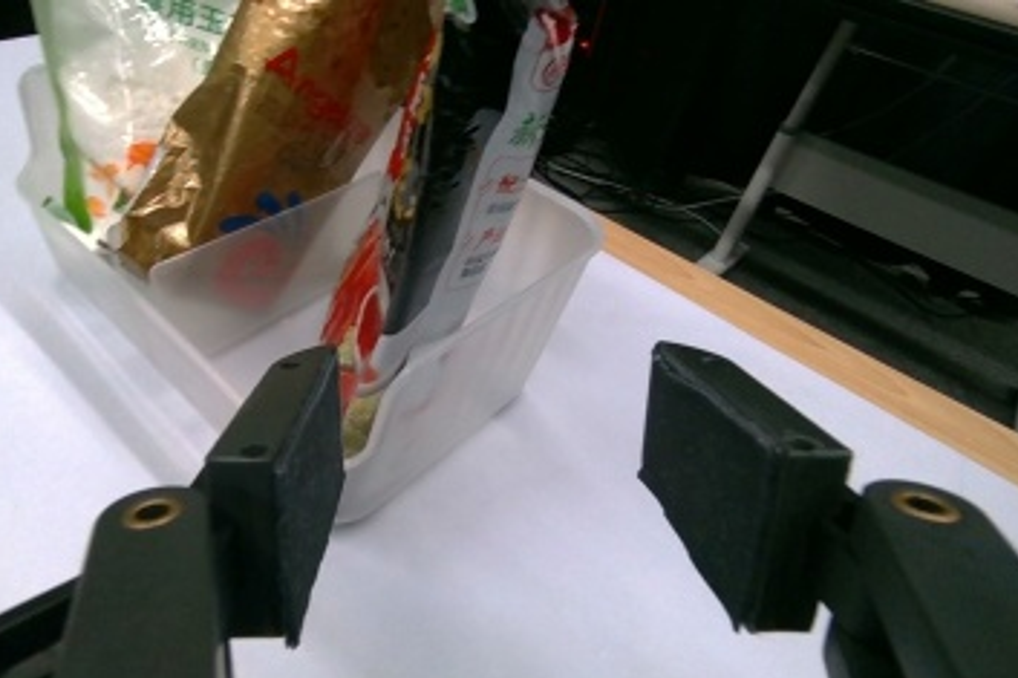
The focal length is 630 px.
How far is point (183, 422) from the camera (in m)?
0.259
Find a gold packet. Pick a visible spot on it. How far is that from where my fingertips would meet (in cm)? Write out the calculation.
Where the fingertips would meet: at (489, 394), depth ≈ 11.2 cm
Gold packet: at (281, 119), depth ≈ 23.4 cm
Ahead = object depth - fingertip depth = 23.4 - 11.2 = 12.2 cm
Right of the fingertips ≈ -6.8 cm
Down from the fingertips ≈ -9.4 cm
Distance = √(ahead² + right² + down²) = √(12.2² + (-6.8)² + (-9.4)²) = 16.8 cm
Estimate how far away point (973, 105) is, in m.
1.438
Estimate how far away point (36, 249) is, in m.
0.323
